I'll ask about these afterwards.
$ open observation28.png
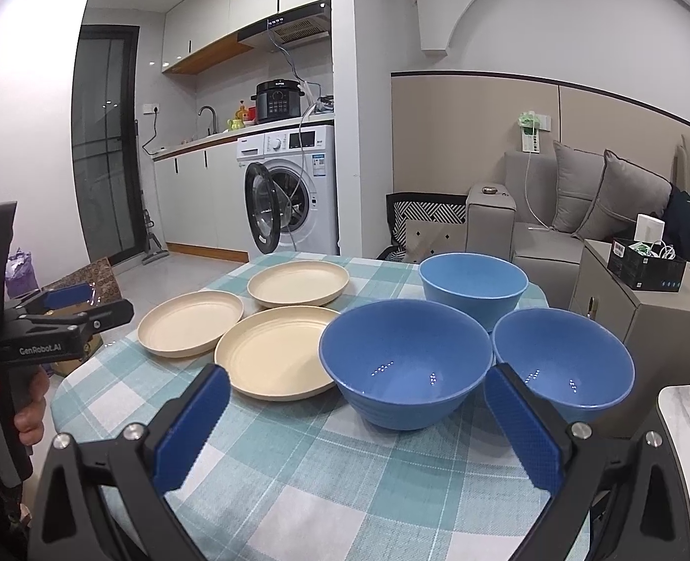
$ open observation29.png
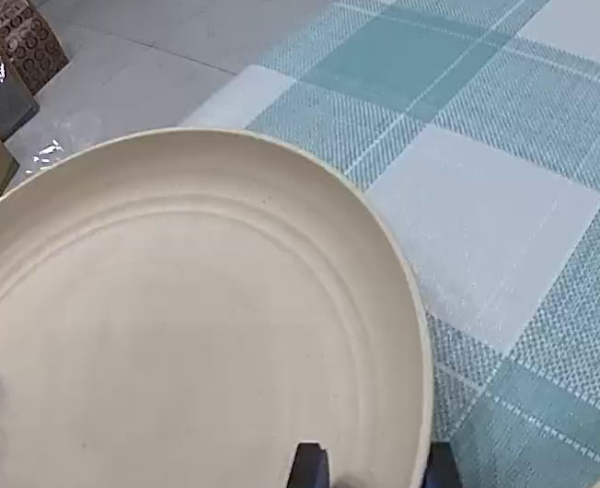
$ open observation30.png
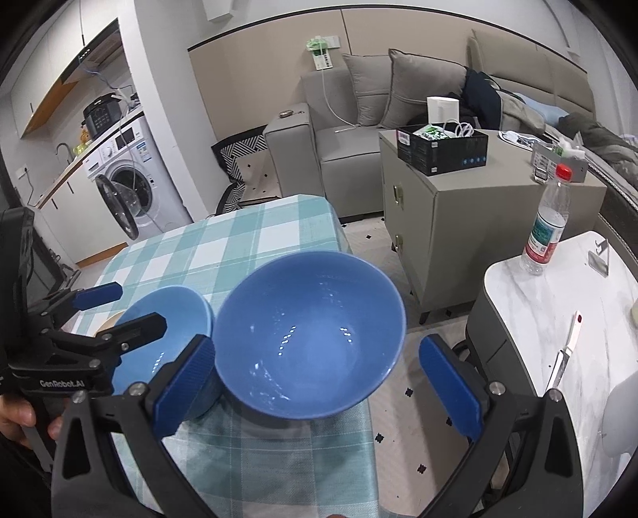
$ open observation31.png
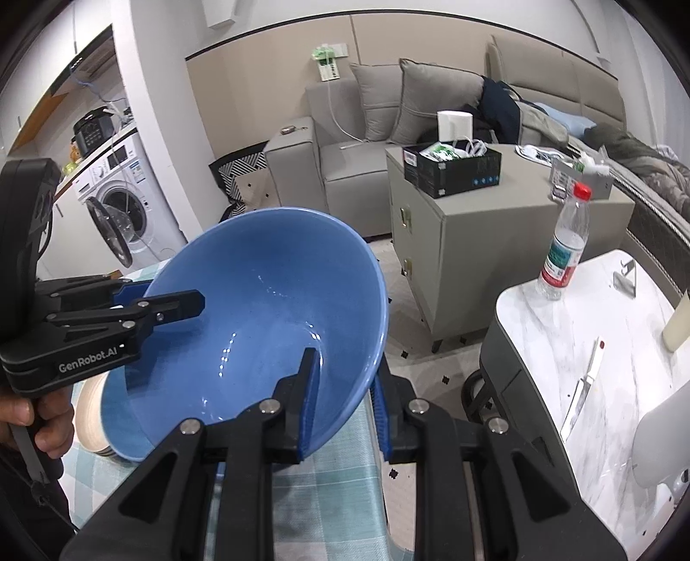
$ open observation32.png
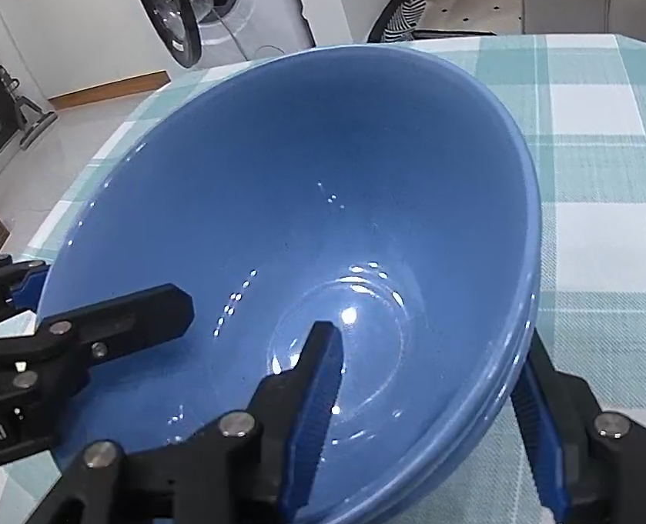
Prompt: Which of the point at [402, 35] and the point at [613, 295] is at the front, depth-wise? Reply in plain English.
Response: For the point at [402, 35] versus the point at [613, 295], closer to the camera is the point at [613, 295].

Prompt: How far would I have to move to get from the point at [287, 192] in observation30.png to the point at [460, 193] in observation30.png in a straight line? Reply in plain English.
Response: Measured in 3D, the distance from the point at [287, 192] in observation30.png to the point at [460, 193] in observation30.png is 0.80 m.

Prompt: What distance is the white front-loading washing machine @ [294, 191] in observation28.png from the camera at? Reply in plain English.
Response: The white front-loading washing machine @ [294, 191] in observation28.png lies at roughly 1.53 m from the camera.

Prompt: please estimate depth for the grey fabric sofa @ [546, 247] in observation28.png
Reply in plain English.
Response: The grey fabric sofa @ [546, 247] in observation28.png sits 1.06 m from the camera.

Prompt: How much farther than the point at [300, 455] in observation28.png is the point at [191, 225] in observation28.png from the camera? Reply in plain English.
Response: From the camera, the point at [191, 225] in observation28.png is more distant than the point at [300, 455] in observation28.png by 1.95 m.

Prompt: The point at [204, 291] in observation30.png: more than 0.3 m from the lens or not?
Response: Yes

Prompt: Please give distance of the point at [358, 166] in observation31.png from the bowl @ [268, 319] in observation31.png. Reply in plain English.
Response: Between the point at [358, 166] in observation31.png and the bowl @ [268, 319] in observation31.png, the distance is 0.98 m.

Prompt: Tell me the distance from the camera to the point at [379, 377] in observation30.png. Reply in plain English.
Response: Seen from the camera, the point at [379, 377] in observation30.png lies at a depth of 0.16 m.

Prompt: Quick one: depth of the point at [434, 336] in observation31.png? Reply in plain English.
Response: The camera sees the point at [434, 336] in observation31.png at a depth of 0.66 m.

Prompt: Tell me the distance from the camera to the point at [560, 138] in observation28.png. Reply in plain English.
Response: Seen from the camera, the point at [560, 138] in observation28.png lies at a depth of 1.30 m.

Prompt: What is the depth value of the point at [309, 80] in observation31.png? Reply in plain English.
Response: Looking through the camera, the point at [309, 80] in observation31.png is about 1.24 m away.

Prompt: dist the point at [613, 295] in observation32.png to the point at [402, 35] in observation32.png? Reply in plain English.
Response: distance from the point at [613, 295] in observation32.png to the point at [402, 35] in observation32.png is roughly 1.48 m

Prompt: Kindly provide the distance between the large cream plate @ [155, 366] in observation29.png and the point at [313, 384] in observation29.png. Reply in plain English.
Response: A straight line from the large cream plate @ [155, 366] in observation29.png to the point at [313, 384] in observation29.png would be 0.05 m long.

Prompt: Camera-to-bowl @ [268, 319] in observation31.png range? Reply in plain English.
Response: The bowl @ [268, 319] in observation31.png has a depth from the camera of 0.20 m.

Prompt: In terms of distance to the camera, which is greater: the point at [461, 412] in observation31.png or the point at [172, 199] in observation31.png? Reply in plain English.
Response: Of the point at [461, 412] in observation31.png and the point at [172, 199] in observation31.png, the more distant from the viewpoint is the point at [172, 199] in observation31.png.

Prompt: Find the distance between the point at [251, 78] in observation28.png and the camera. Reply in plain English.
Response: The scene depth at the point at [251, 78] in observation28.png is 2.03 m.

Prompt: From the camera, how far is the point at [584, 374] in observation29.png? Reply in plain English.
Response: In camera coordinates, the point at [584, 374] in observation29.png has a depth of 0.14 m.

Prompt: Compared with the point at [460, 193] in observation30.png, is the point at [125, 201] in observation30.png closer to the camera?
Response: No

